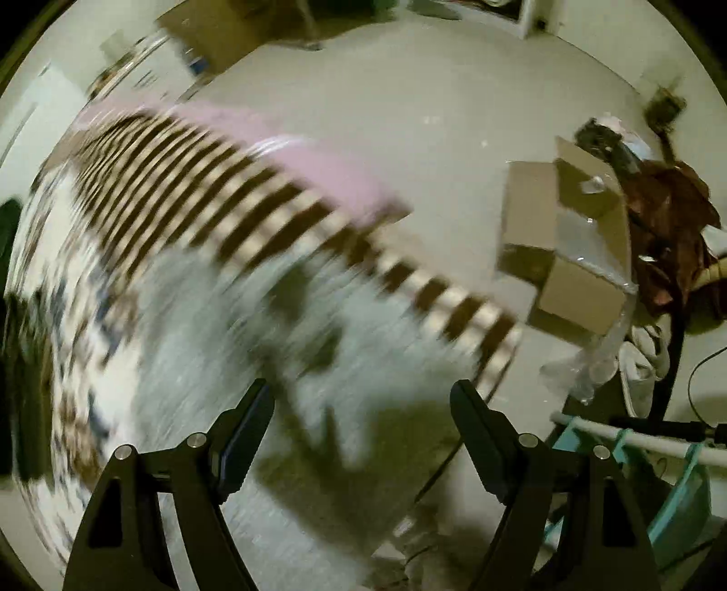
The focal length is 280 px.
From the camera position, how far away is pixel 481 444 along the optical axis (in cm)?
8.0

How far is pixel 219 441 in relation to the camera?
0.074 m

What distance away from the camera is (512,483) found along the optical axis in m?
0.058

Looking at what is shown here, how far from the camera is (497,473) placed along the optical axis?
6.5 centimetres

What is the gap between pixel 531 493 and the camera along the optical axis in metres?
0.048
